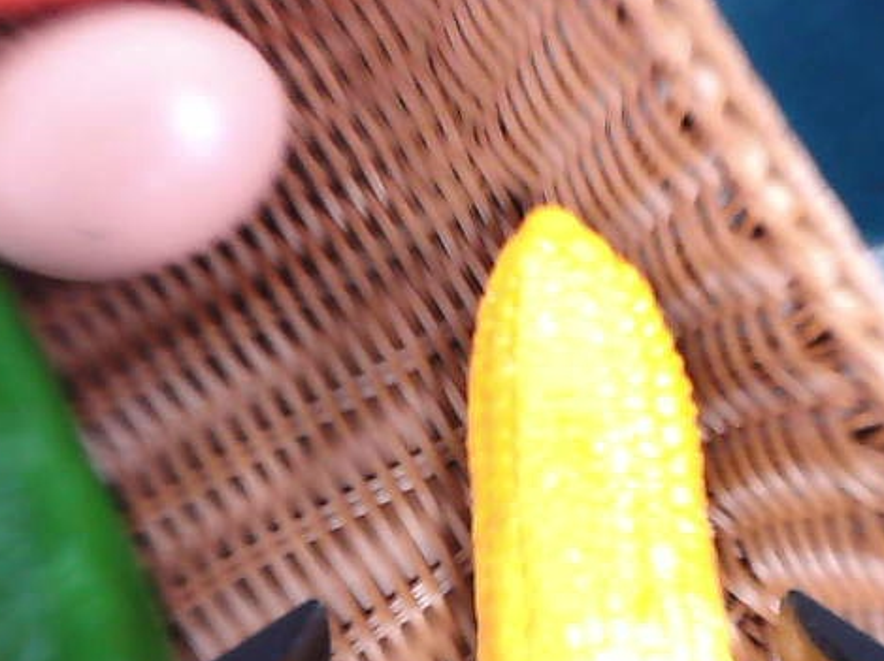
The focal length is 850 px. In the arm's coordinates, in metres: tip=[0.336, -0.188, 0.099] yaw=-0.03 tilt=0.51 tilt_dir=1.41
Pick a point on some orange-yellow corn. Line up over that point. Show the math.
Orange-yellow corn: at (604, 584)
Where the gripper would land: (552, 606)
Gap right in the picture ≈ 0.009 m
Gap up in the picture ≈ 0.004 m
Picture right, in the arm's axes = (cos(yaw), sin(yaw)) = (cos(-0.03), sin(-0.03)) = (1.000, -0.030)
Picture up, in the arm's axes = (-sin(yaw), cos(yaw)) = (0.030, 1.000)
Move = gap right · picture right + gap up · picture up = 0.009 · (1.000, -0.030) + 0.004 · (0.030, 1.000) = (0.009, 0.004) m
Target = tip + move = (0.336, -0.188) + (0.009, 0.004) = (0.345, -0.184) m
Length of the move = √(0.009² + 0.004²) = 0.010 m
Lined up already (within 0.02 m)? 0.010 < 0.02, so yes
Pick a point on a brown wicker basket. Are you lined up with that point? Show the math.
Brown wicker basket: at (826, 377)
Where the gripper would land: (552, 606)
Gap right in the picture ≈ 0.048 m
Gap up in the picture ≈ 0.040 m
Picture right, in the arm's axes = (cos(yaw), sin(yaw)) = (cos(-0.03), sin(-0.03)) = (1.000, -0.030)
Picture up, in the arm's axes = (-sin(yaw), cos(yaw)) = (0.030, 1.000)
Move = gap right · picture right + gap up · picture up = 0.048 · (1.000, -0.030) + 0.040 · (0.030, 1.000) = (0.049, 0.039) m
Target = tip + move = (0.336, -0.188) + (0.049, 0.039) = (0.385, -0.149) m
Length of the move = √(0.049² + 0.039²) = 0.063 m
Lined up (within 0.02 m)? 0.063 ≥ 0.02, so no
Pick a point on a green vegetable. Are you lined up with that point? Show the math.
Green vegetable: at (25, 564)
Where the gripper would land: (552, 606)
Gap right in the picture ≈ -0.093 m
Gap up in the picture ≈ 0.008 m
Picture right, in the arm's axes = (cos(yaw), sin(yaw)) = (cos(-0.03), sin(-0.03)) = (1.000, -0.030)
Picture up, in the arm's axes = (-sin(yaw), cos(yaw)) = (0.030, 1.000)
Move = gap right · picture right + gap up · picture up = -0.093 · (1.000, -0.030) + 0.008 · (0.030, 1.000) = (-0.093, 0.011) m
Target = tip + move = (0.336, -0.188) + (-0.093, 0.011) = (0.243, -0.177) m
Length of the move = √((-0.093)² + 0.011²) = 0.094 m
Lined up (within 0.02 m)? 0.094 ≥ 0.02, so no
